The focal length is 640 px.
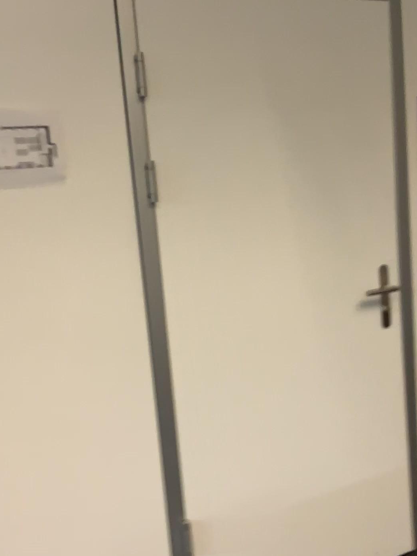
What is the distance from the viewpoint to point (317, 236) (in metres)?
2.21

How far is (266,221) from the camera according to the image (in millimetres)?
2114

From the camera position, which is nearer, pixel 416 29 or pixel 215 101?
pixel 215 101

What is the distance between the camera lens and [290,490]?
2245 mm

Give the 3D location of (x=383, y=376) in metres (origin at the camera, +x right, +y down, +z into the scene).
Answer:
(0.65, 0.37, 2.41)

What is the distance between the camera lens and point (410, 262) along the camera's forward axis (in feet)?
7.92

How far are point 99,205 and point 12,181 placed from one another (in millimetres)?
251

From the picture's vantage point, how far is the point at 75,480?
1.87 meters

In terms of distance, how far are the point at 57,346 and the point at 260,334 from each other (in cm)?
68

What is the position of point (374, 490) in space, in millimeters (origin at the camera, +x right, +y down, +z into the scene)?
(624, 800, 2434)

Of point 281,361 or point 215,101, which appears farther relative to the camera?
point 281,361

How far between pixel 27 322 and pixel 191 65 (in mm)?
898

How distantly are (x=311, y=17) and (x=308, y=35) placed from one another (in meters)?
0.06

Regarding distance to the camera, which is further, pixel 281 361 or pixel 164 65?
pixel 281 361

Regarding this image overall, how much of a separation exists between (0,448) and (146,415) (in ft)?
1.44

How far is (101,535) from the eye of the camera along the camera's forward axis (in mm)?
1926

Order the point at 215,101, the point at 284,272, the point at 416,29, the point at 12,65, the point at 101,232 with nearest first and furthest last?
the point at 12,65 < the point at 101,232 < the point at 215,101 < the point at 284,272 < the point at 416,29

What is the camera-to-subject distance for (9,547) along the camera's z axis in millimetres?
1797

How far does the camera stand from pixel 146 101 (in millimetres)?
1880

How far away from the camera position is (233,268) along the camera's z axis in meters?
2.07

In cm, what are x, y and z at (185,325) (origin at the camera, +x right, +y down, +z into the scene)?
(-7, 15, 200)

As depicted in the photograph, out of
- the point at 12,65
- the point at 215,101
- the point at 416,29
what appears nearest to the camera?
the point at 12,65

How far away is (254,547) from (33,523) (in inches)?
31.0
